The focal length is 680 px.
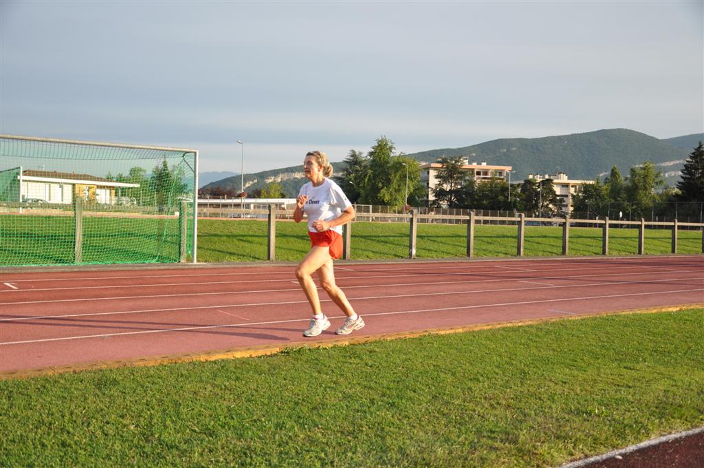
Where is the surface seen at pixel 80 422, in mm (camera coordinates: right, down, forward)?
(-1576, 1093, 3934)

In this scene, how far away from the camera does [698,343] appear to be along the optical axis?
707cm

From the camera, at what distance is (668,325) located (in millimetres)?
8133

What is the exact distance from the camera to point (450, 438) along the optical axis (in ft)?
12.4

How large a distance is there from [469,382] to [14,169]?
13470 millimetres

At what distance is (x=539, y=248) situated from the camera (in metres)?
26.7

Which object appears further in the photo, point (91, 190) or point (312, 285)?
point (91, 190)

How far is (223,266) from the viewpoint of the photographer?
16.7 metres

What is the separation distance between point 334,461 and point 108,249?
49.9ft

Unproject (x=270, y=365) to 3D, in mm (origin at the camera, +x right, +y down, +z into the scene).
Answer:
(-662, 1064, 5500)

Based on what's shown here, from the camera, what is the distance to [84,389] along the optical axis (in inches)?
182

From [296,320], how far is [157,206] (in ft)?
33.6

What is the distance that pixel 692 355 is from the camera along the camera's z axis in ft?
21.1

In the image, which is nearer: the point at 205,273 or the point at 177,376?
the point at 177,376

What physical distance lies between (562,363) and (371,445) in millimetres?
2790

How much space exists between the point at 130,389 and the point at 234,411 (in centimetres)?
90

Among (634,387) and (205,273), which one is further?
(205,273)

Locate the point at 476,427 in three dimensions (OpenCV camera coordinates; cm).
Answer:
(73, 114, 400)

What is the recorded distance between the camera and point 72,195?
1616cm

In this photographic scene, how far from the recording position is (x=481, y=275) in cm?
1622

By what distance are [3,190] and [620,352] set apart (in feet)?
45.0

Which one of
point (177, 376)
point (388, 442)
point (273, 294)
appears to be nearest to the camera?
point (388, 442)

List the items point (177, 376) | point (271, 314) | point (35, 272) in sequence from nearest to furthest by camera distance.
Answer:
point (177, 376) < point (271, 314) < point (35, 272)
